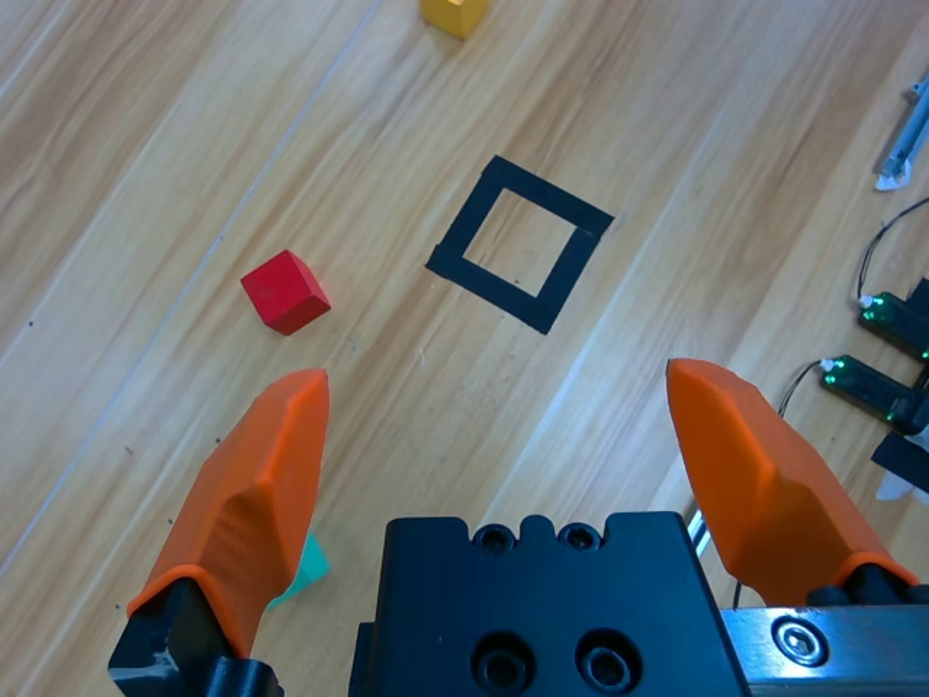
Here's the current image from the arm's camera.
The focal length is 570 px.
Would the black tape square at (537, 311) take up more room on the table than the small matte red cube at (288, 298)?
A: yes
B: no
A

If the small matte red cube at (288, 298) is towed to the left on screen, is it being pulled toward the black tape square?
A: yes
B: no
B

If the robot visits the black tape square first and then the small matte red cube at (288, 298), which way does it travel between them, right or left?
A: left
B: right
A

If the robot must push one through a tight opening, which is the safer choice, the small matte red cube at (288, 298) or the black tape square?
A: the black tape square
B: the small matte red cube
B

